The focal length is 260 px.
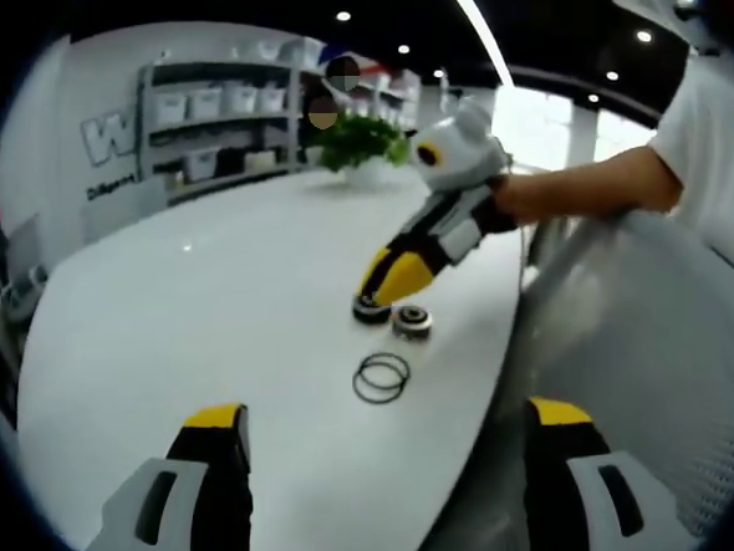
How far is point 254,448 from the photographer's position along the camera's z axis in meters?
0.152

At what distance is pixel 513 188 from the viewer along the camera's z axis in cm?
21.7

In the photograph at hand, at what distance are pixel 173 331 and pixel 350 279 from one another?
248mm

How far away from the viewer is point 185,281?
0.353m

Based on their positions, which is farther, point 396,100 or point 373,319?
point 396,100

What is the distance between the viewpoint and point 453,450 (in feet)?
0.506

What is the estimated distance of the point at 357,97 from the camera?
3.063m

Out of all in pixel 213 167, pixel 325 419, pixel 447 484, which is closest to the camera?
pixel 447 484

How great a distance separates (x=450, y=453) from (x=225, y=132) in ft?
9.603

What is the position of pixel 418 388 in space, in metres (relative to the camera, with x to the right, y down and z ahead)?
(0.043, 0.096, 0.208)

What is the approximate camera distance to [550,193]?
0.218 metres

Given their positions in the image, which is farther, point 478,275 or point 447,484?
point 478,275

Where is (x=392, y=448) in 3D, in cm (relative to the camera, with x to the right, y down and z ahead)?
(1.7, 12.4, 16.0)

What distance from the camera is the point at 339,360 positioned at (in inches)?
9.32

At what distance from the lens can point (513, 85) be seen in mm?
3441

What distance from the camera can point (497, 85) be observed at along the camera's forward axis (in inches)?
143.72

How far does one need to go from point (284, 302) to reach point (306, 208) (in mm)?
440

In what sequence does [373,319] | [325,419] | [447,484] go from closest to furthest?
[447,484] < [325,419] < [373,319]

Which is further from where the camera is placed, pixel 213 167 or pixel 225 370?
pixel 213 167

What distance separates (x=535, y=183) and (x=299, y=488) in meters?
0.334

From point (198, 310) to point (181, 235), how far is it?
37.8 centimetres

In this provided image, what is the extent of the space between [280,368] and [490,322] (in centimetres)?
23.6

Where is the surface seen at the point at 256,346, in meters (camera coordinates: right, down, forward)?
(-0.113, 0.071, 0.247)
